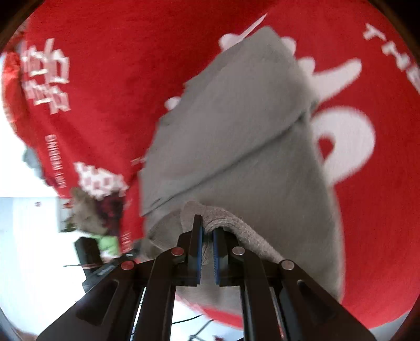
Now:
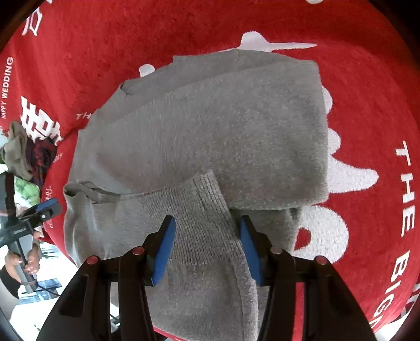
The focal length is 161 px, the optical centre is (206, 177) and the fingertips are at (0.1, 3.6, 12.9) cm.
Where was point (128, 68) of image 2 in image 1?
[156, 107]
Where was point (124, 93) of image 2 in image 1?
[165, 125]
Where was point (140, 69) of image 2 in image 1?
[167, 104]
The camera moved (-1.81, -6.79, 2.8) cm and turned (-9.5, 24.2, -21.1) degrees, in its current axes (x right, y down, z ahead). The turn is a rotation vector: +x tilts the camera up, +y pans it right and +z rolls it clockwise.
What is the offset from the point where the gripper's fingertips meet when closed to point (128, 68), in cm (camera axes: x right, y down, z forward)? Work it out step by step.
Match in image 1: (156, 107)
Lens distortion: too large to triangulate
Depth by eye: about 19.8 cm
Right of the camera: about -12.9 cm
Down from the camera: about -17.9 cm
Offset = (right, down, depth) - fingertips = (-12.9, -17.9, 19.8) - (0.1, 3.6, 12.9) = (-13.0, -21.5, 6.9) cm
Between the fingers? no
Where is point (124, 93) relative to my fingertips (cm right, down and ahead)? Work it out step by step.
Match in image 1: (165, 125)
Lens distortion: too large to triangulate
Depth by eye: about 22.4 cm
Right of the camera: about -14.0 cm
Down from the camera: about -14.5 cm
Offset = (right, down, depth) - fingertips = (-14.0, -14.5, 22.4) - (0.1, 3.6, 12.9) = (-14.1, -18.1, 9.5) cm
Between the fingers? no
